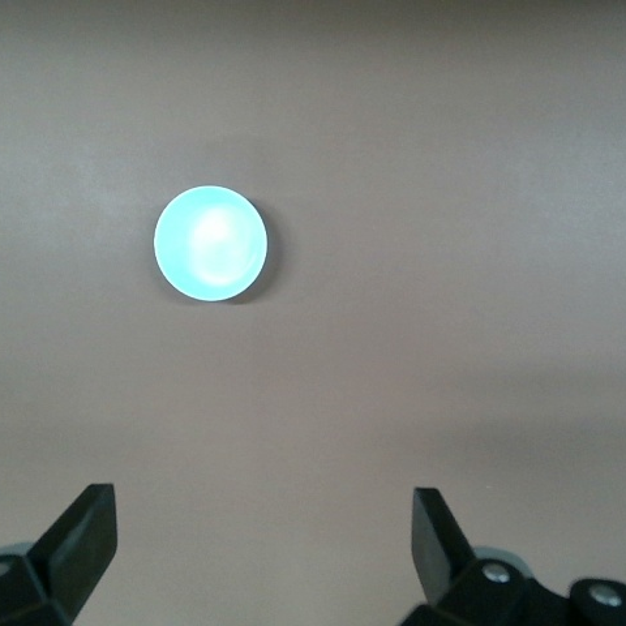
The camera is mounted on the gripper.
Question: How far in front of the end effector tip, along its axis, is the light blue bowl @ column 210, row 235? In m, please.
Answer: Approximately 0.412 m

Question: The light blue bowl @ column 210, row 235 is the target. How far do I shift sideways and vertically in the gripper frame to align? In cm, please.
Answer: 8.7 cm to the left; 10.1 cm up

